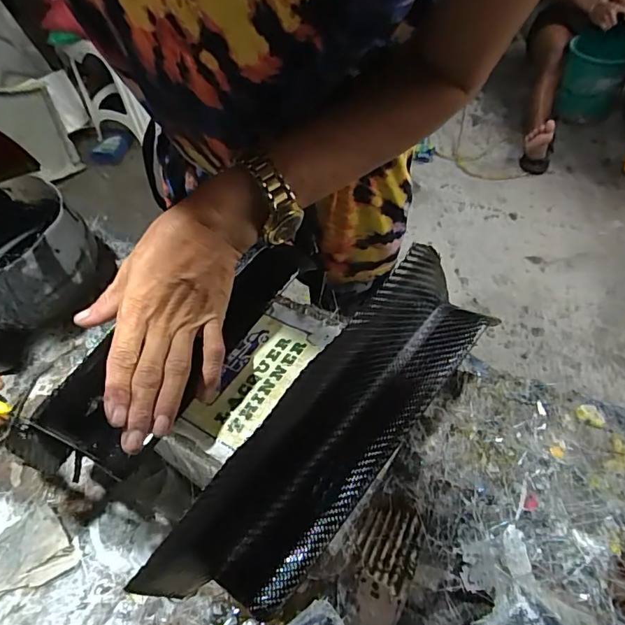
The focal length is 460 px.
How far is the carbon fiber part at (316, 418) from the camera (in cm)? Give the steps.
Endpoints: (433, 249), (152, 597)
Real size ≈ 28.1 cm
Apparent size = √((433 − 152)² + (597 − 249)²) = 447 px
Distance = focal length × real size / apparent size = 460 × 28.1 / 447 = 28.9 cm
